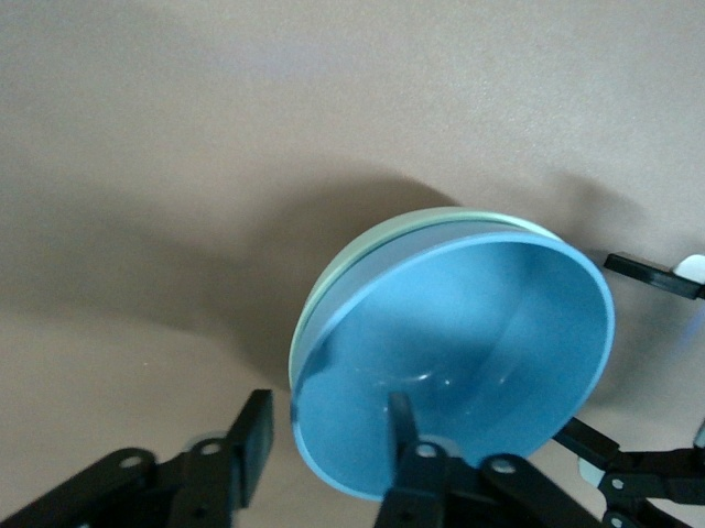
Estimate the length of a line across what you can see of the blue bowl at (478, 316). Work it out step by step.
True span ~ 12.2 cm
Edges: (291, 387), (610, 294)
Span in the image = sqrt((610 - 291)**2 + (387 - 294)**2) = 332 px
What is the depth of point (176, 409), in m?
0.241
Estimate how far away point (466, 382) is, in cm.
22.9
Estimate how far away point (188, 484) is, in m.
0.095
